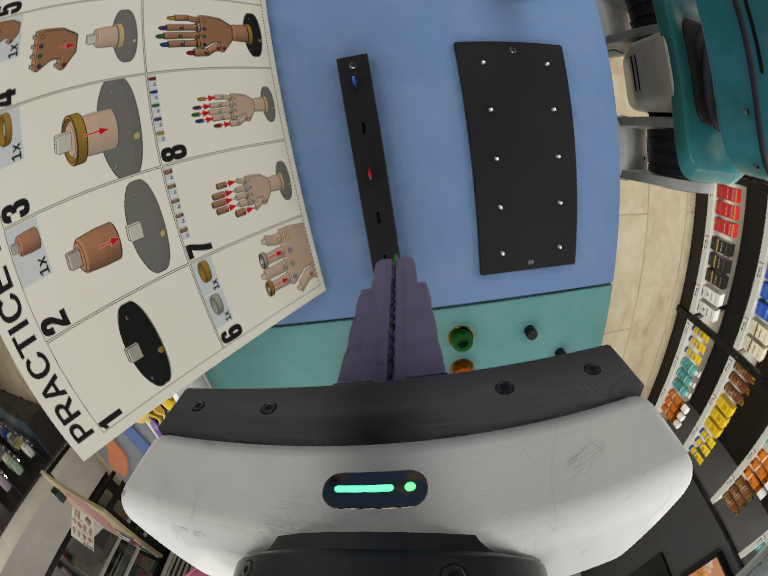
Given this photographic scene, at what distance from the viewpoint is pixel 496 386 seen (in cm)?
6.9

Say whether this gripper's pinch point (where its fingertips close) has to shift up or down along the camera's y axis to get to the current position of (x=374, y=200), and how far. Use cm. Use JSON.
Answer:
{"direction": "up", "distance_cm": 7.7}

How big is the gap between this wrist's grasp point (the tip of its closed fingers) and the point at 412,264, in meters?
0.02

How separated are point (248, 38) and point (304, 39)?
5.8 cm

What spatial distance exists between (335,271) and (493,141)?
21.8cm

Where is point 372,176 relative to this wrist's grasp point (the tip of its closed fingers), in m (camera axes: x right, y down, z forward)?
(-0.019, -0.097, 0.080)

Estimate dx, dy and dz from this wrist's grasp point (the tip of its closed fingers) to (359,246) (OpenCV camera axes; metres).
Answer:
(-0.035, -0.036, 0.132)

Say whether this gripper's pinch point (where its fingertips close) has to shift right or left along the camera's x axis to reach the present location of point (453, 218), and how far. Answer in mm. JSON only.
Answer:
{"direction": "right", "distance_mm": 64}

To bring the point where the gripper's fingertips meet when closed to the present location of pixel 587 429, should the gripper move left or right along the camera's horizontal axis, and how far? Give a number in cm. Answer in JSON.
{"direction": "right", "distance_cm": 3.2}

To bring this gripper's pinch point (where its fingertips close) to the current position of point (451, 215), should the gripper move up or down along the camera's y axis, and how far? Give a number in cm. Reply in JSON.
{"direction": "up", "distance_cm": 6.7}

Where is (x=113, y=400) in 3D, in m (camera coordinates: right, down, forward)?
(-0.200, 0.083, 0.166)

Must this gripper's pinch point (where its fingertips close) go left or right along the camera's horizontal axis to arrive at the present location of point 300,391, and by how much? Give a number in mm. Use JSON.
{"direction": "left", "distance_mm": 30}

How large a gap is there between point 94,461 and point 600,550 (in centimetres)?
485.4

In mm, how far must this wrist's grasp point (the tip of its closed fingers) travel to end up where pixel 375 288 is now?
49

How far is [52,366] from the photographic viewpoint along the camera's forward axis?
127 millimetres

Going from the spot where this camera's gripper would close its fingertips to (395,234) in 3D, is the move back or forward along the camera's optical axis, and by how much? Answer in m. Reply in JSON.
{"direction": "forward", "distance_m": 0.109}

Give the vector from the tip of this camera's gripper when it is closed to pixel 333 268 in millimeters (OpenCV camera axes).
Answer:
(-65, -13, 144)

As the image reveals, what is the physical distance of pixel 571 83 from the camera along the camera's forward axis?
0.25 meters

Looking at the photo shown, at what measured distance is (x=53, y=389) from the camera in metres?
0.12

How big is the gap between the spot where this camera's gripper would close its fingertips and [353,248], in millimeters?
144
